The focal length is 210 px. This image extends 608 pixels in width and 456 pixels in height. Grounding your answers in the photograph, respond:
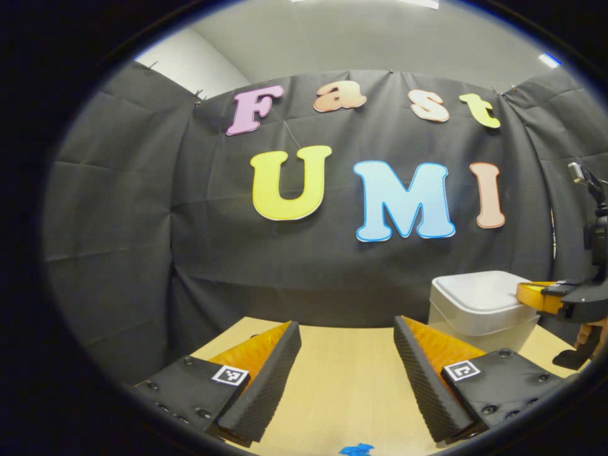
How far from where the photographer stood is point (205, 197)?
3.007ft

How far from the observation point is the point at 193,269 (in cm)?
93.4

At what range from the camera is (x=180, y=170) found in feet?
3.254

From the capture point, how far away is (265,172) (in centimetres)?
82.4

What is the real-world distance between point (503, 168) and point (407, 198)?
0.559m

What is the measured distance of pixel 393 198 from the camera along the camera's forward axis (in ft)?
2.239

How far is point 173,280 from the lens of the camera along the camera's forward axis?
989 mm

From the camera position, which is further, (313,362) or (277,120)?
(277,120)

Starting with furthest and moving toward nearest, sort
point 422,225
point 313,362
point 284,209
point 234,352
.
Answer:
point 284,209 > point 422,225 > point 313,362 > point 234,352

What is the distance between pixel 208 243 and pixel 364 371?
870mm

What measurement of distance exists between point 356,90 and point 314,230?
31.44 inches

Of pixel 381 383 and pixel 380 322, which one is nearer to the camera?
pixel 381 383

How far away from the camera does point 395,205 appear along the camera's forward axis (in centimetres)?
68.0

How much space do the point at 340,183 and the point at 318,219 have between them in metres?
0.176

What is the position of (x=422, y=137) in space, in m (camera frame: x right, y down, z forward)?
(0.465, -0.437, 0.655)

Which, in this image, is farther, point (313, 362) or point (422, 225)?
point (422, 225)

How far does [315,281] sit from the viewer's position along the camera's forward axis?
75.8cm

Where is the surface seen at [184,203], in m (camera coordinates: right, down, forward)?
(-0.659, -0.153, 0.963)

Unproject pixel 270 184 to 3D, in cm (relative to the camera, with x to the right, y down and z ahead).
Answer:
(-14.2, -20.2, 81.5)

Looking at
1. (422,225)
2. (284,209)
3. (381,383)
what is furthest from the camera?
(284,209)

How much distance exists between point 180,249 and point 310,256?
0.746 metres

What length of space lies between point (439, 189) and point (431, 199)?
62mm

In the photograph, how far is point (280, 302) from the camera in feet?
2.620
